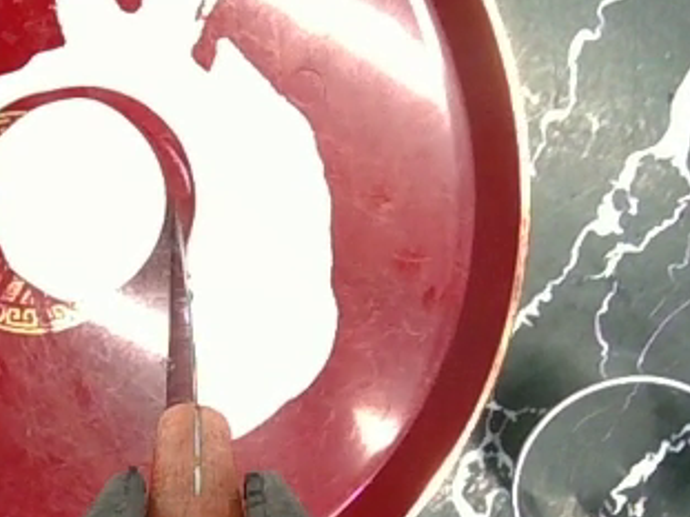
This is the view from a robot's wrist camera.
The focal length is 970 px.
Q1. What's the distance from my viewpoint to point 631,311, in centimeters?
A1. 32.2 centimeters

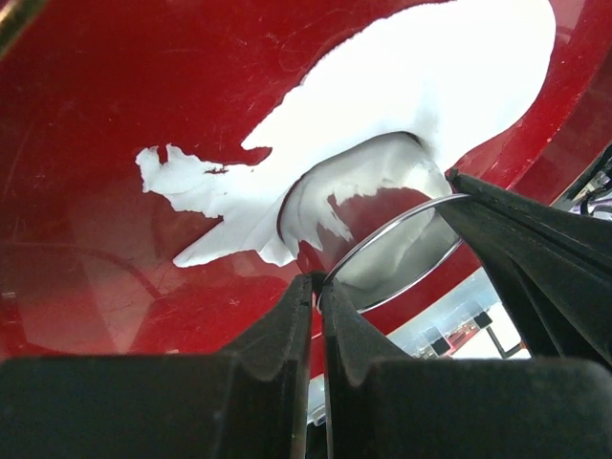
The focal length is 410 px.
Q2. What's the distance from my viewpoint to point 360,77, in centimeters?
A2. 11.8 centimeters

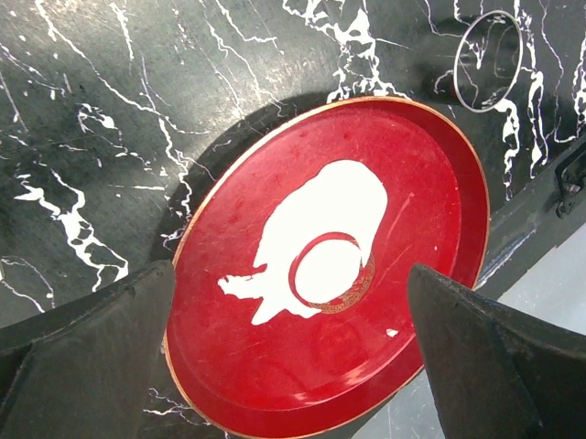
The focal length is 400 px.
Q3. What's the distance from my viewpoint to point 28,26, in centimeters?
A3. 19.1 centimeters

